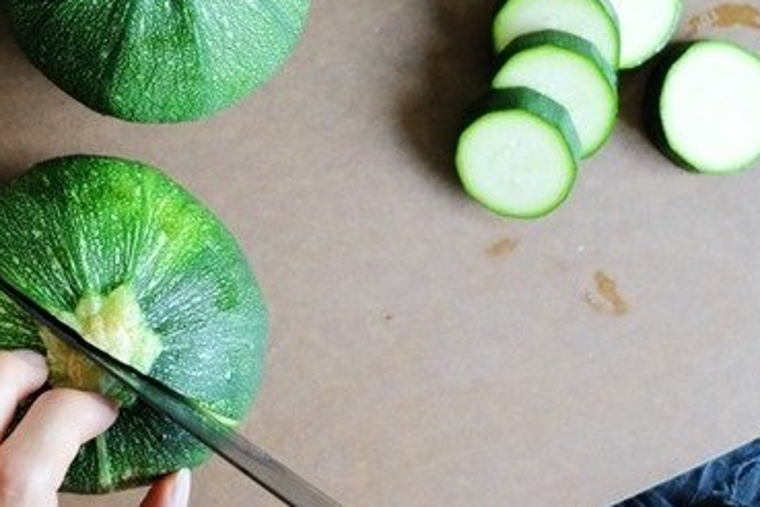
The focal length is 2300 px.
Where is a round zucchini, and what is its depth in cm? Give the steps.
Location: (114, 301)
Endpoints: (3, 190), (237, 421)
Size in pixels = √((237 - 3)² + (421 - 190)²) = 329 px
Physical size ≈ 9.0 cm
Depth = focal length · physical size / size in pixels = 2300 · 9.0 / 329 = 62.9 cm
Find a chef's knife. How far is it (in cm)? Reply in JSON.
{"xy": [256, 470], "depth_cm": 59.0}
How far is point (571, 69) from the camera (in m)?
0.669
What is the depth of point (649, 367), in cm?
69.6
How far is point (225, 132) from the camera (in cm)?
69.3
